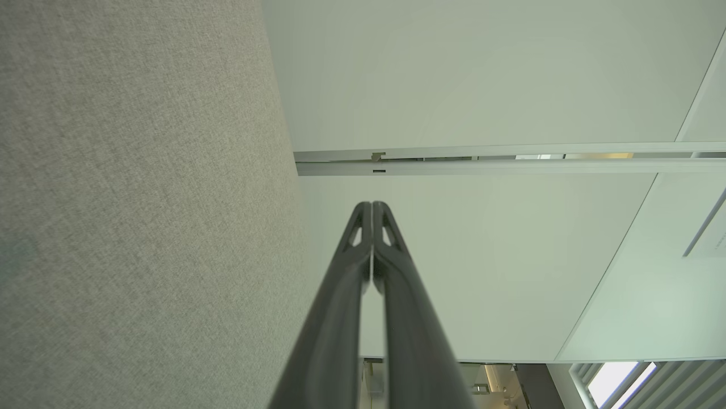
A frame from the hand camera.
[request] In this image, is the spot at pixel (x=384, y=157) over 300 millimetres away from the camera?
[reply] Yes.
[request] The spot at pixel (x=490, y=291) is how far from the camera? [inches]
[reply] I'd estimate 36.4 inches.
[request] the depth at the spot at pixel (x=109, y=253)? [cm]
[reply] 14.5 centimetres from the camera.
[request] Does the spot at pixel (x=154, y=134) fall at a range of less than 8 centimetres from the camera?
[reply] No.
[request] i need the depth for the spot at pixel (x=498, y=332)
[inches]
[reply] 40.3 inches, roughly.
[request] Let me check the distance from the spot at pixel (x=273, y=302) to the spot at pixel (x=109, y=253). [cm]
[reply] That's roughly 21.7 centimetres.
